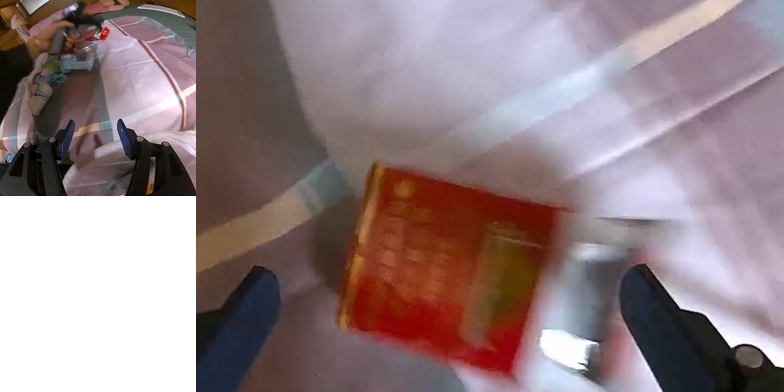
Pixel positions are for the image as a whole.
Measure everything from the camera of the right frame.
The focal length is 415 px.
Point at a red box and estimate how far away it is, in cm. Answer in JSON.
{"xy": [449, 270], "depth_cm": 12.0}
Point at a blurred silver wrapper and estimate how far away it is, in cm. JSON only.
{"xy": [584, 299], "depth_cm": 14.6}
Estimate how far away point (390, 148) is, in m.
0.170
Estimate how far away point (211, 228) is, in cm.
15.3
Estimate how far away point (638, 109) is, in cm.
18.7
